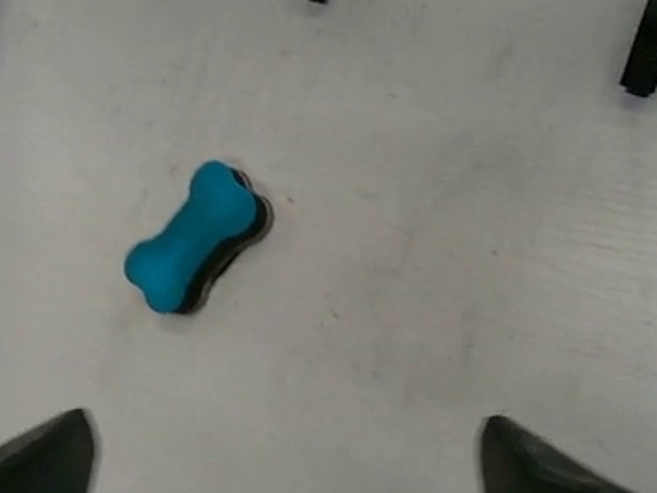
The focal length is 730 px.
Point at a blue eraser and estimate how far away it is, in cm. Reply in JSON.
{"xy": [223, 219], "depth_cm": 32.6}
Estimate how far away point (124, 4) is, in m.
0.37
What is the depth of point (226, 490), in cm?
35.0
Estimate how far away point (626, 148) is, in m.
0.28
